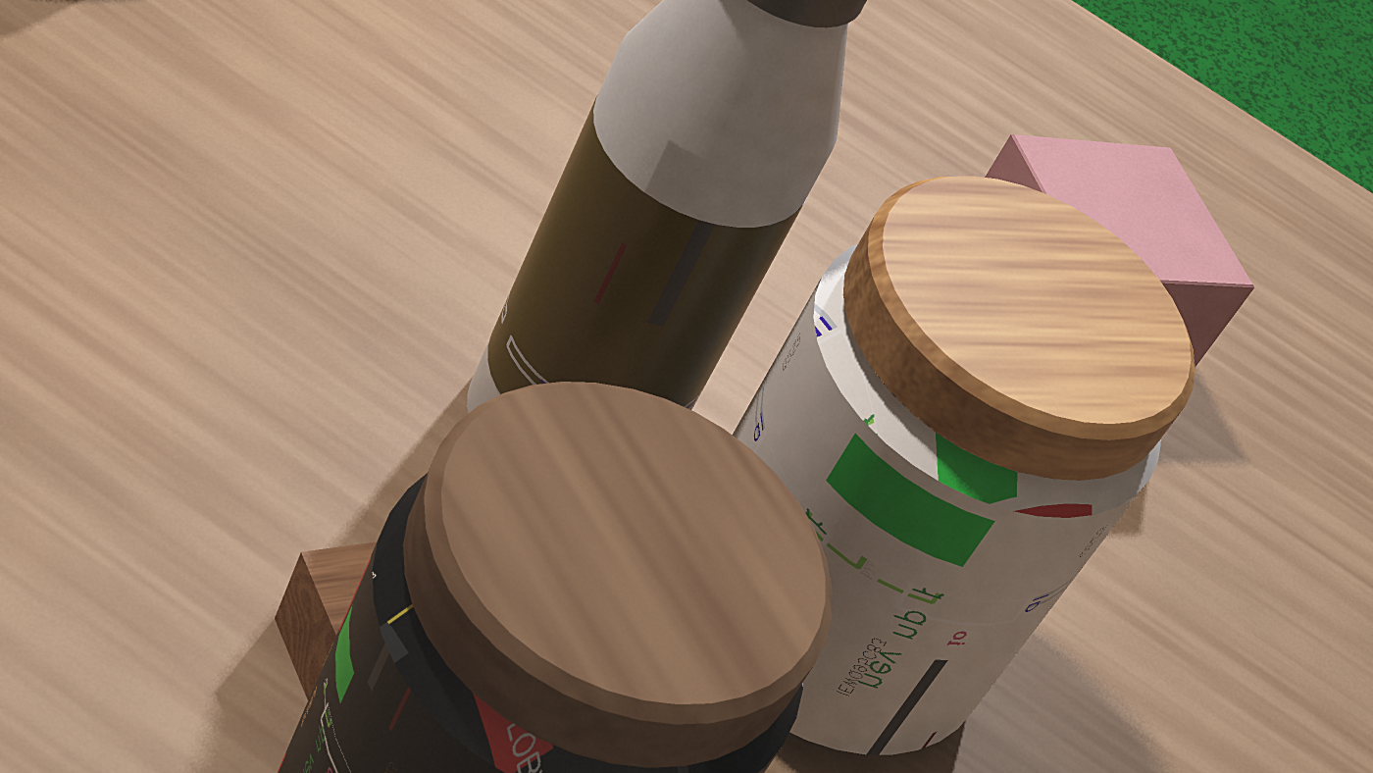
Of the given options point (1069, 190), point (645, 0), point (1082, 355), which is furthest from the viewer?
point (645, 0)

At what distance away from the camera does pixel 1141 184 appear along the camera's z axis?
1.840 ft

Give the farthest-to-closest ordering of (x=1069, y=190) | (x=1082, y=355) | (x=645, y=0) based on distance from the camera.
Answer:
(x=645, y=0) > (x=1069, y=190) > (x=1082, y=355)

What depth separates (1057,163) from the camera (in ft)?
1.817

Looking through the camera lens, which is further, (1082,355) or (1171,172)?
(1171,172)

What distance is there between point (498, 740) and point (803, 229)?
0.268 m

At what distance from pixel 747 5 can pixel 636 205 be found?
4.5 centimetres

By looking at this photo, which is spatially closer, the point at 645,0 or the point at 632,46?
the point at 632,46

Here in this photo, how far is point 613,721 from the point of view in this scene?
328 mm

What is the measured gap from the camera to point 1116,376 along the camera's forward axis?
41.5 centimetres

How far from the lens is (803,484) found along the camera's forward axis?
0.429 meters

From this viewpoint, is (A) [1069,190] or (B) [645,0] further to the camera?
(B) [645,0]

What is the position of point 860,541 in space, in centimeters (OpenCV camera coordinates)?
(3.2, 2.8, 42.4)

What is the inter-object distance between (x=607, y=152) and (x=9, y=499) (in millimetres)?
129

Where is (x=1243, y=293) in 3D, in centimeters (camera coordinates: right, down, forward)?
(13.1, -2.2, 55.0)

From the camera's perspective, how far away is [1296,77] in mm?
2178

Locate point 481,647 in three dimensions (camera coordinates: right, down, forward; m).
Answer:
(-0.029, 0.037, 0.329)

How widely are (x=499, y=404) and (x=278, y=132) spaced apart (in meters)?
0.198

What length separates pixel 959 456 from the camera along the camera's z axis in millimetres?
410

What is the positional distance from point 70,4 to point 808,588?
272 mm

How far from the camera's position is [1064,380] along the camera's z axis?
409 millimetres

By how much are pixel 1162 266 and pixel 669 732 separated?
25.1 centimetres

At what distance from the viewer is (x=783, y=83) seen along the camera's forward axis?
0.419 meters
